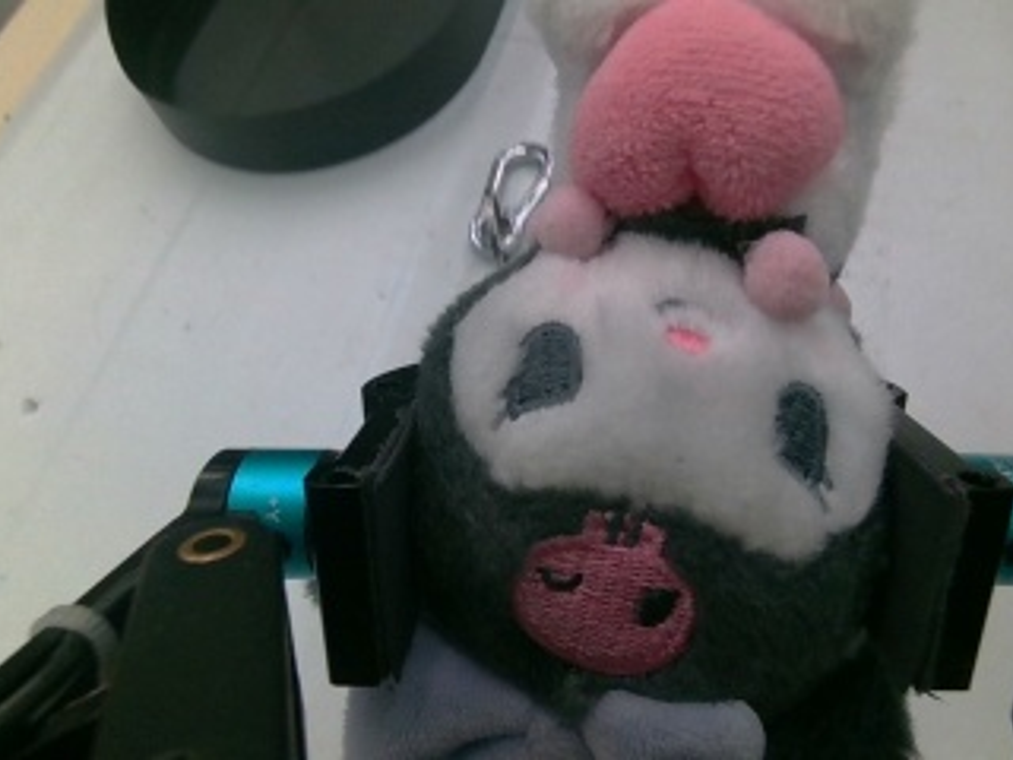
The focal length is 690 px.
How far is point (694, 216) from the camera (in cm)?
7.0
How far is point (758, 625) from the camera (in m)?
0.06
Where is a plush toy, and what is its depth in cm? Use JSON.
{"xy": [653, 410], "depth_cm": 6.1}
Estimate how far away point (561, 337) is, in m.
0.07
